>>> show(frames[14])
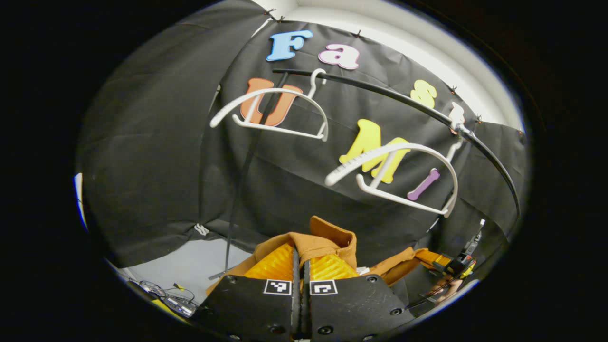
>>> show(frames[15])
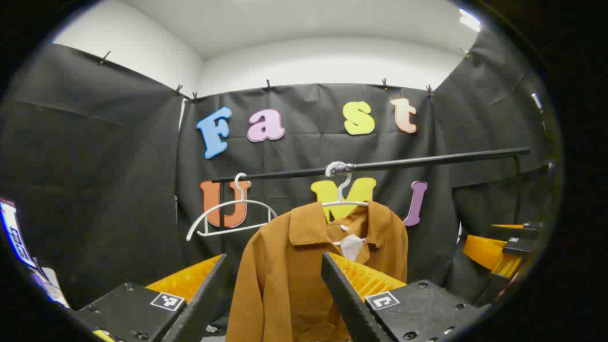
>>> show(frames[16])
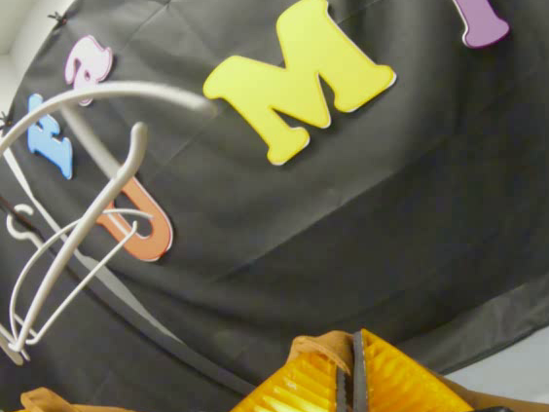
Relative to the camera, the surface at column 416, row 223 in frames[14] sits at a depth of 698 mm.
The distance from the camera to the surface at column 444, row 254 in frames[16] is 737 mm.
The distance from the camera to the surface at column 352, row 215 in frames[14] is 737 mm.
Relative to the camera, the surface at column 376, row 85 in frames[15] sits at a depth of 899 mm.
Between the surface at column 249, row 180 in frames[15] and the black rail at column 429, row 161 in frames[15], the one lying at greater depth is the surface at column 249, row 180 in frames[15].
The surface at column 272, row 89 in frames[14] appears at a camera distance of 190 mm.
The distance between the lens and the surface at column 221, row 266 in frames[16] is 919 mm.
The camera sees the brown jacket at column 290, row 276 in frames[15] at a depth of 270 mm.
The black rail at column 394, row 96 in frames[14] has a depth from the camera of 191 mm.
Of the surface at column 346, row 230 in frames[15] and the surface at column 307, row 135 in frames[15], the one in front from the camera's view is the surface at column 346, row 230 in frames[15].
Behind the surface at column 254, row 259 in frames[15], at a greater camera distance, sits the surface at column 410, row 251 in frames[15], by 453 mm.
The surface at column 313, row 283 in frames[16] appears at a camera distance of 861 mm.
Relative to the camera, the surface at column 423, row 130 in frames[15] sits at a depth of 802 mm.
